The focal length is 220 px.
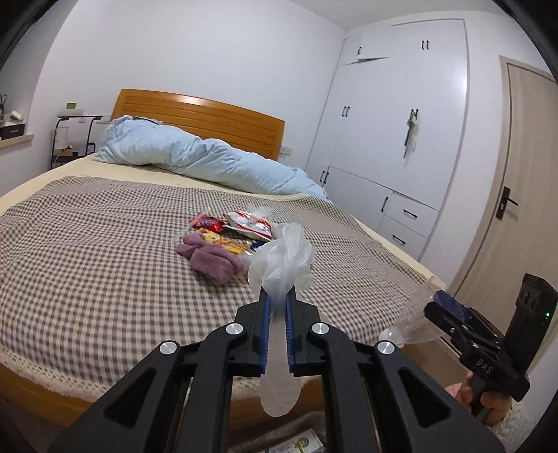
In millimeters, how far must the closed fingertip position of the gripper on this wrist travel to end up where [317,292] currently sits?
310

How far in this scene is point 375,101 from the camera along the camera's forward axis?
1.551 meters

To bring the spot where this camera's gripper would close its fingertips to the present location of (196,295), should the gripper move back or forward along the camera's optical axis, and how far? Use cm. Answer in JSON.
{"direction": "forward", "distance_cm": 17.2}

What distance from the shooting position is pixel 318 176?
2.275 meters

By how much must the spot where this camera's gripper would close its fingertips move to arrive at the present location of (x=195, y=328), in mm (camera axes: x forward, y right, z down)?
(116, -105, 88)

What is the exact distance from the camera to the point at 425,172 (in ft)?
3.869

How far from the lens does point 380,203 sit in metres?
1.553

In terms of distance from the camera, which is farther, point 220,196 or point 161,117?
point 161,117

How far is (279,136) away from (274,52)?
3.389 feet

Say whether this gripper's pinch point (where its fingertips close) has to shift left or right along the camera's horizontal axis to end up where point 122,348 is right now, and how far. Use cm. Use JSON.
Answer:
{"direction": "left", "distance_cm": 17.8}

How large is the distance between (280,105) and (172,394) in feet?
8.162

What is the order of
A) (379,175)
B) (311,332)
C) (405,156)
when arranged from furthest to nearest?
(379,175), (405,156), (311,332)

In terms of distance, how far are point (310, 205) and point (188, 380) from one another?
1.095 m

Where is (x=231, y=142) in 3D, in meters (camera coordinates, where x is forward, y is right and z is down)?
(1.975, -0.445, -0.912)

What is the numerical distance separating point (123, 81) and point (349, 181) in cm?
244.9

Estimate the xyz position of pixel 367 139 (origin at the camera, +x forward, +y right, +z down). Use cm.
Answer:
(166.2, 82.4, -85.0)

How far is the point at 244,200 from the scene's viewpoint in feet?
2.980

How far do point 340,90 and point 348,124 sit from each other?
55.2cm

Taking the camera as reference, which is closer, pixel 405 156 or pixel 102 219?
pixel 102 219

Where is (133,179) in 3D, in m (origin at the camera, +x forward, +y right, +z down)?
(0.803, -0.650, -0.251)

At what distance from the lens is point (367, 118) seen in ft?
5.432

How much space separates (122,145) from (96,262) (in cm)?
109.3

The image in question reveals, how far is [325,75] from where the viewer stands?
205.0 cm

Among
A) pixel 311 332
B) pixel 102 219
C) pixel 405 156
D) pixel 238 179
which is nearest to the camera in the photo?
pixel 311 332

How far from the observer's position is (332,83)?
2.102 m

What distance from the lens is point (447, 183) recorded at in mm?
1038
